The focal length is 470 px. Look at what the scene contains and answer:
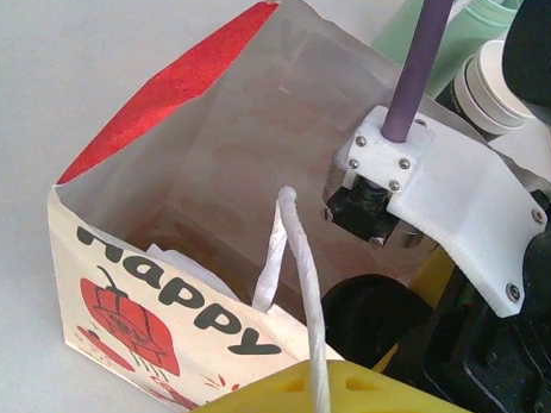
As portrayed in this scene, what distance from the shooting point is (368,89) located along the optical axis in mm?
228

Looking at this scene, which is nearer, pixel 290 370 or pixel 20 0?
pixel 290 370

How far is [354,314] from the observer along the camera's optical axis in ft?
0.750

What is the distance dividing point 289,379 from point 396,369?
86mm

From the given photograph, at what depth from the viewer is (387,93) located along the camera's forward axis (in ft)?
0.736

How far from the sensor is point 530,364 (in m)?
0.144

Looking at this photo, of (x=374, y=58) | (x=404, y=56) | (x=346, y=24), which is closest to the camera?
(x=374, y=58)

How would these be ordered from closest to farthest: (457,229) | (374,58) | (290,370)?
1. (290,370)
2. (457,229)
3. (374,58)

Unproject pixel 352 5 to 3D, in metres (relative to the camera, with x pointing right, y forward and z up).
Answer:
(0.098, 0.588, 0.255)

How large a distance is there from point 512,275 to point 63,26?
437mm

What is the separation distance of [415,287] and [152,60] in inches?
13.26

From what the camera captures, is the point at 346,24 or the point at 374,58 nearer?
the point at 374,58

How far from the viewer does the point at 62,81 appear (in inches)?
16.49

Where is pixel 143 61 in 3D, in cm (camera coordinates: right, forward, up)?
(-12.3, 45.3, 13.7)

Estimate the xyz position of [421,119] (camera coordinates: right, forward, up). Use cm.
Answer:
(5.2, 16.2, 3.1)

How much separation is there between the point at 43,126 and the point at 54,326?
16.3cm

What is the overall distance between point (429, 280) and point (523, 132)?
0.472m

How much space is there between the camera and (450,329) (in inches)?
6.02

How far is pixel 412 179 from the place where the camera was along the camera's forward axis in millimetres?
147

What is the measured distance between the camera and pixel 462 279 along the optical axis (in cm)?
16.2

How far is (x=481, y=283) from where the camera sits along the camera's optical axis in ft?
0.472

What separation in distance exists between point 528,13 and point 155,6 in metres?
0.453

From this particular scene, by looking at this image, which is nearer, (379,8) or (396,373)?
(396,373)
